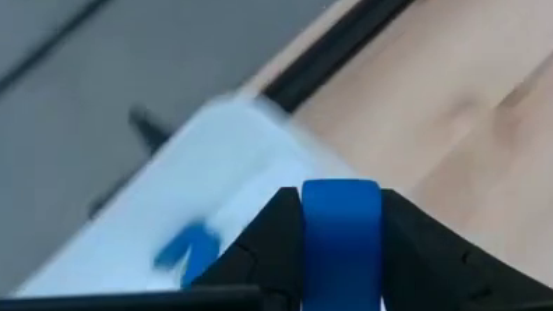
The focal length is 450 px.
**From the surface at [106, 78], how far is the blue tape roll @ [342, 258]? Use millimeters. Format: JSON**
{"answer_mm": 1669}

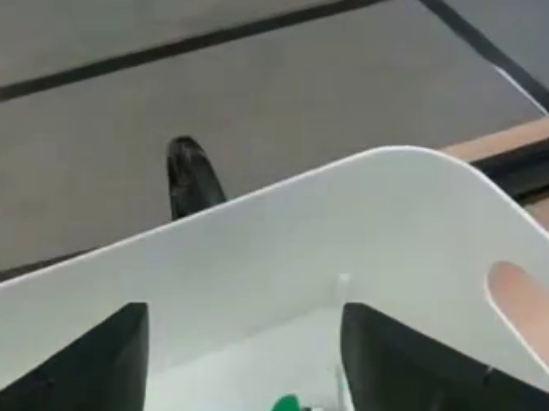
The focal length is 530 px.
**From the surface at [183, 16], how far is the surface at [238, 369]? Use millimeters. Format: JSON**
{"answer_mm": 1931}

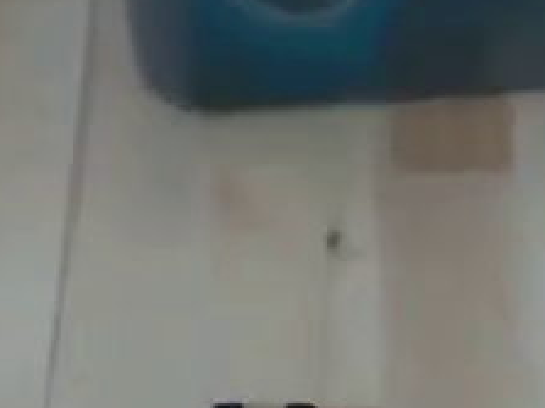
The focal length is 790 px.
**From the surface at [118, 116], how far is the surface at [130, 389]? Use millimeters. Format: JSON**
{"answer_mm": 85}

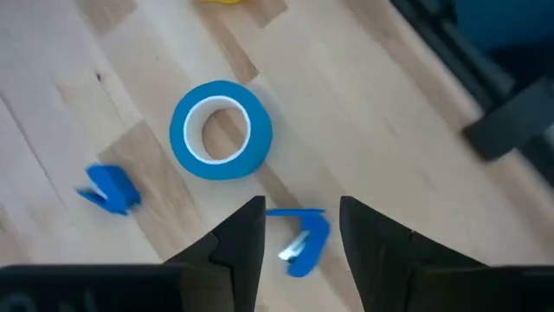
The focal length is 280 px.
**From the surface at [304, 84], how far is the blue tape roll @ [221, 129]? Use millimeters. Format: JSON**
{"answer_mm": 65}

